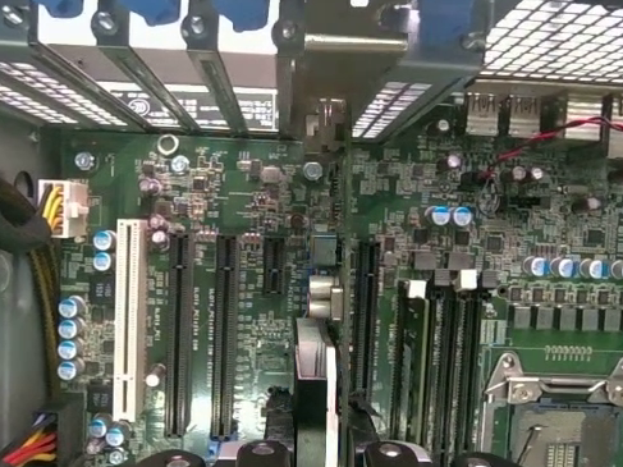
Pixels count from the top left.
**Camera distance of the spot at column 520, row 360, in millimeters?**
230 mm

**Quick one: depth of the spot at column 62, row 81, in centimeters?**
14.3 cm

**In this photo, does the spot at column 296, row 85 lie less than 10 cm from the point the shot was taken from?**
No

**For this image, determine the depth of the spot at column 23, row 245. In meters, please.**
0.165 m

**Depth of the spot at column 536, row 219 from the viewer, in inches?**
9.0 in

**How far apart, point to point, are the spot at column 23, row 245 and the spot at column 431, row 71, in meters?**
0.139 m

